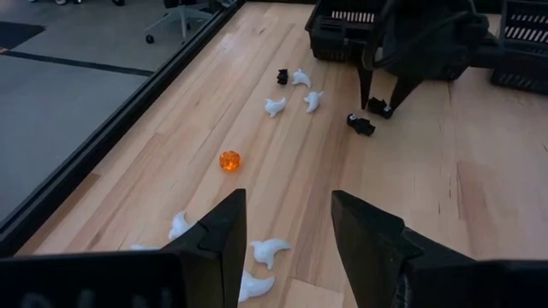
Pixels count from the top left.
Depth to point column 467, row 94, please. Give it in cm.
The depth at point column 467, row 94 is 35.5 cm.
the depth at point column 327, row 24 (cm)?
The depth of point column 327, row 24 is 39.1 cm.
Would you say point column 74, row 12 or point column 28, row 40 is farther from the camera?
Of point column 74, row 12 and point column 28, row 40, the one farther from the camera is point column 74, row 12.
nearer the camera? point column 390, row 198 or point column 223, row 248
Measured from the camera, the closer of point column 390, row 198 and point column 223, row 248 is point column 223, row 248.
